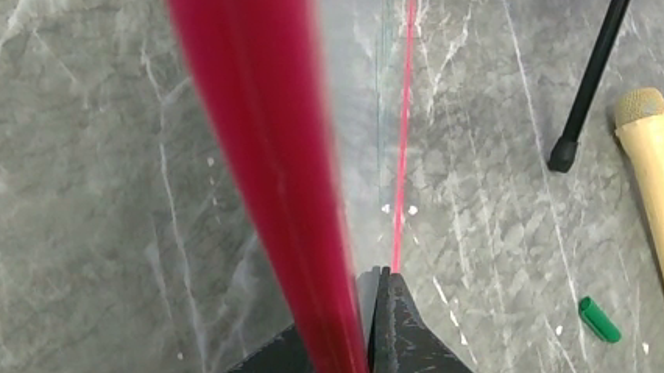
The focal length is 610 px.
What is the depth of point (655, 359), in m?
0.488
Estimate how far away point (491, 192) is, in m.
0.425
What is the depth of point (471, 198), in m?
0.411
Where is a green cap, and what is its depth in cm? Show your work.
Location: (593, 316)
Endpoints: (580, 300), (615, 342)
Span in the image = √((615 − 580)² + (342 − 300)²) = 55 px
Actual span ≈ 4.2 cm
Distance from the camera = focal length × actual span / span in the image = 610 × 4.2 / 55 = 46.6 cm
